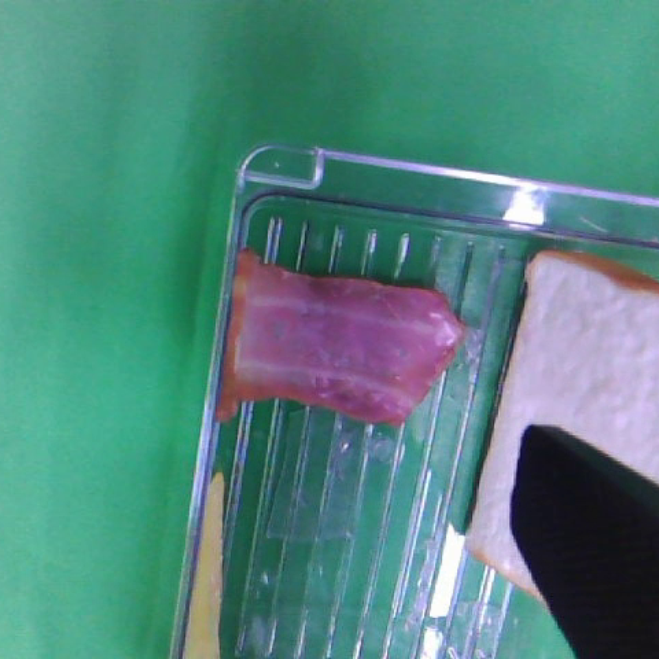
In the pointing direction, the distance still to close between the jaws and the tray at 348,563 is 9.6 cm.
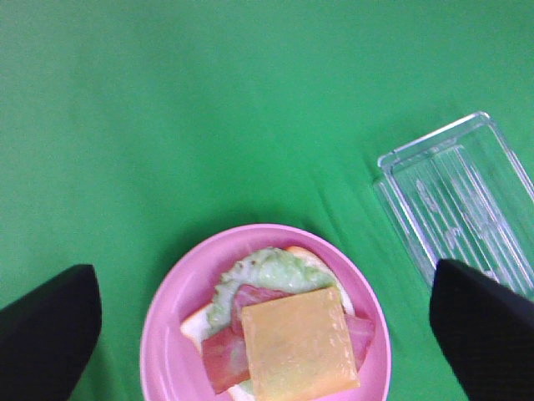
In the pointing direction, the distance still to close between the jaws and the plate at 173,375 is 16.2 cm.
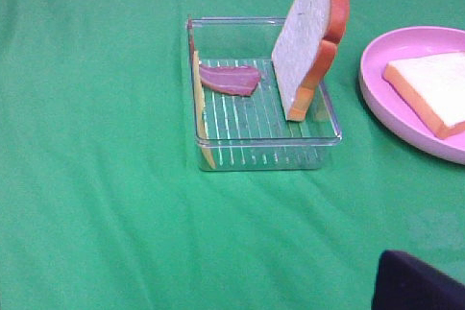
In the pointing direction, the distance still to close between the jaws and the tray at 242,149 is 30.7 cm.
